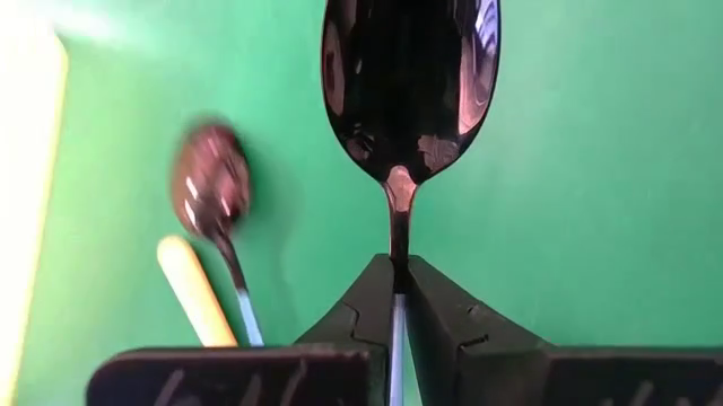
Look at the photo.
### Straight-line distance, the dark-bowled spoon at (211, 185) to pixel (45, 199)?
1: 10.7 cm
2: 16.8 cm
1

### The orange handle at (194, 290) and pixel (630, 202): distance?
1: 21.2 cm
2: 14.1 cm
1

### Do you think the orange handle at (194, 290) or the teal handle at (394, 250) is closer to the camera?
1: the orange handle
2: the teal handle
2

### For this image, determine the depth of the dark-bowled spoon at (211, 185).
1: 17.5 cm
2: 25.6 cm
1

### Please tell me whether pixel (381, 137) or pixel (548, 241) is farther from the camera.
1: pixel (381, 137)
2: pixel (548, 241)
2

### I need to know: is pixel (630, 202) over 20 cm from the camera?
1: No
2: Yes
1

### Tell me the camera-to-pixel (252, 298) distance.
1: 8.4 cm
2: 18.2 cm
2

